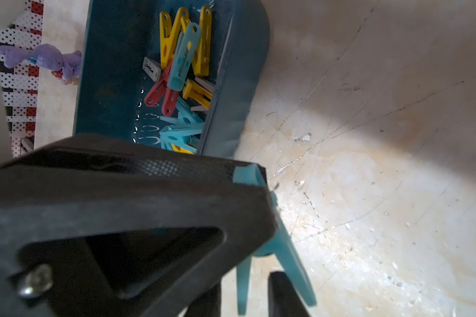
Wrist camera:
Up or down in my own frame, to aim at the teal-blue plastic A-shaped clothespin at (292, 265)? Reply in plain English. -> Head up to aim at the teal-blue plastic A-shaped clothespin at (292, 265).
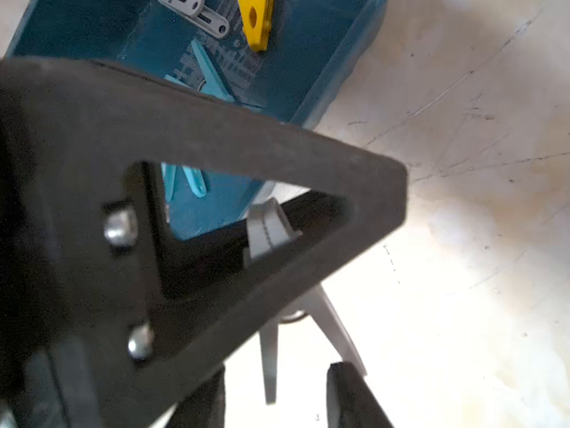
Up or down in my own frame, to aim at the yellow clothespin at (254, 3)? Reply in plain English. -> Head up to aim at the yellow clothespin at (254, 3).
